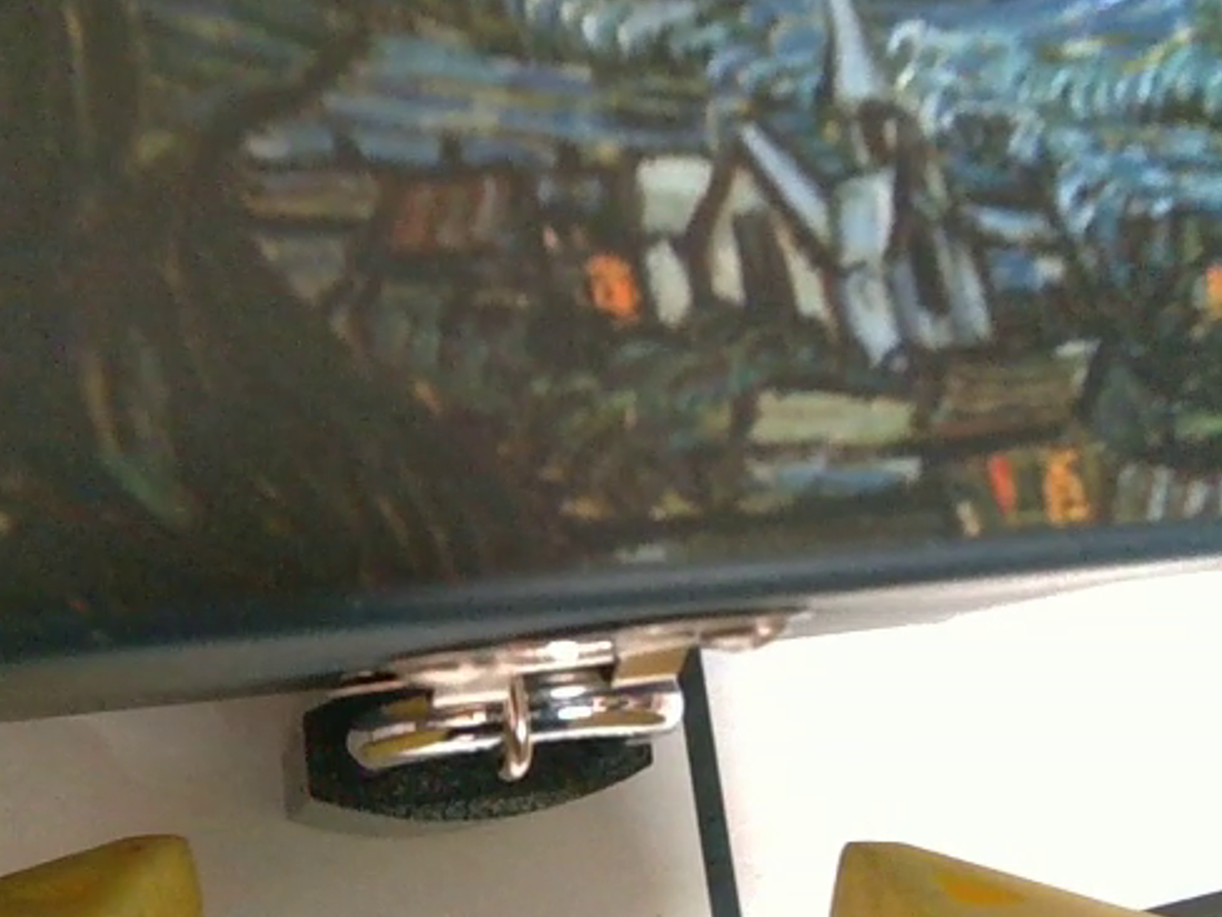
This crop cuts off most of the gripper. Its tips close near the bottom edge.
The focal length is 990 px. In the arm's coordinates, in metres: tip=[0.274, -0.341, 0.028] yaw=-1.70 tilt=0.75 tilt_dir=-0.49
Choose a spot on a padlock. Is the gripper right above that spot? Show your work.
Padlock: at (482, 740)
Where the gripper would land: (459, 865)
Offset right in the image ≈ -0.003 m
Offset up in the image ≈ 0.014 m
Image right, in the arm's axes = (cos(yaw), sin(yaw)) = (cos(-1.70), sin(-1.70)) = (-0.129, -0.992)
Image up, in the arm's axes = (-sin(yaw), cos(yaw)) = (0.992, -0.129)
Move = offset right * image right + offset up * image up = -0.003 * (-0.129, -0.992) + 0.014 * (0.992, -0.129) = (0.014, 0.001) m
New position = tip + move = (0.274, -0.341) + (0.014, 0.001) = (0.288, -0.340) m
Length of the move = sqrt(0.014^2 + 0.001^2) = 0.014 m
Lined up (within 0.02 m)? 0.014 < 0.02, so yes
